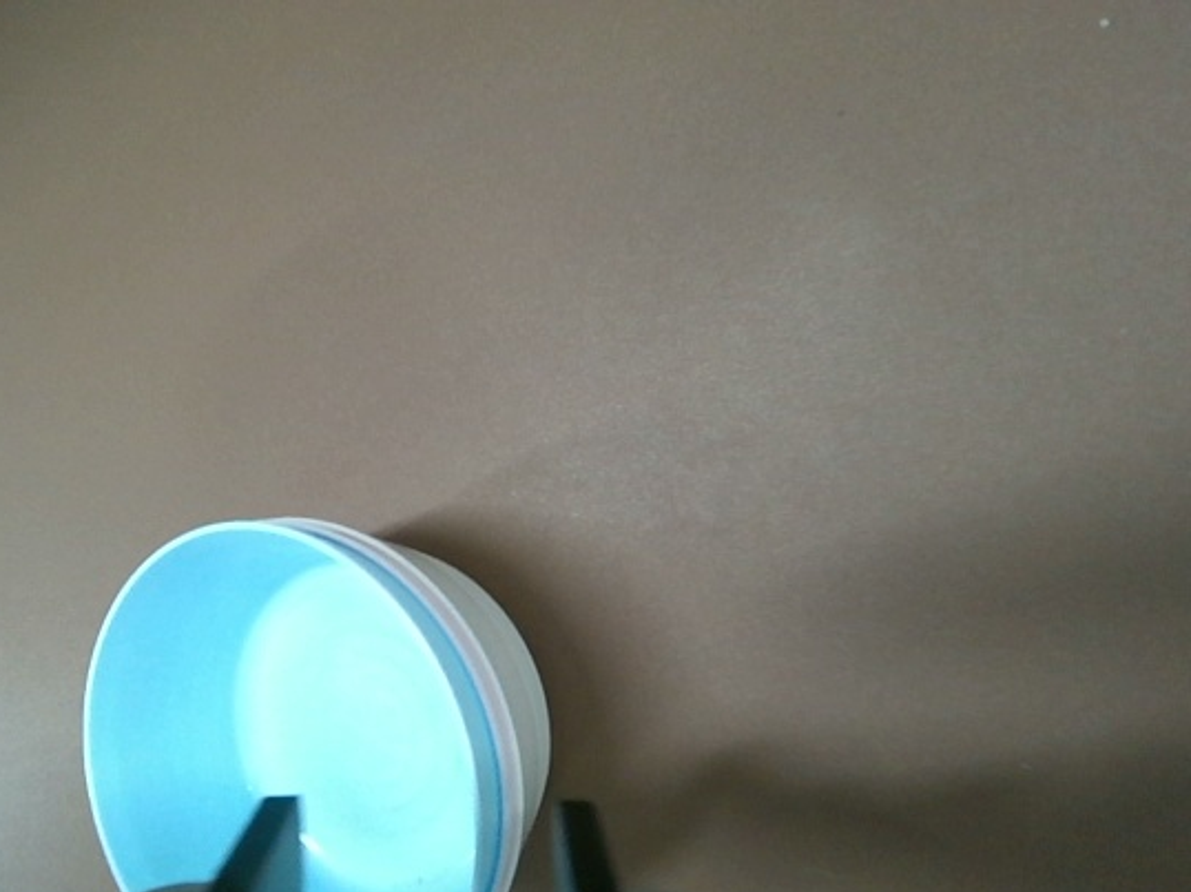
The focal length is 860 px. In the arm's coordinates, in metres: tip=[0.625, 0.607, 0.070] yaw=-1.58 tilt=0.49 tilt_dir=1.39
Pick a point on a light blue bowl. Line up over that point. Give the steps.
Light blue bowl: pixel (273, 658)
Where the gripper would land: (536, 773)
Error right in the image ≈ -0.081 m
Error up in the image ≈ 0.022 m
Image right, in the arm's axes = (cos(yaw), sin(yaw)) = (cos(-1.58), sin(-1.58)) = (-0.009, -1.000)
Image up, in the arm's axes = (-sin(yaw), cos(yaw)) = (1.000, -0.009)
Move = error right * image right + error up * image up = -0.081 * (-0.009, -1.000) + 0.022 * (1.000, -0.009) = (0.023, 0.081) m
Target = tip + move = (0.625, 0.607) + (0.023, 0.081) = (0.648, 0.688) m
Distance to move = sqrt(0.023^2 + 0.081^2) = 0.084 m
Lined up before moving (within 0.02 m)? 0.084 >= 0.02, so no
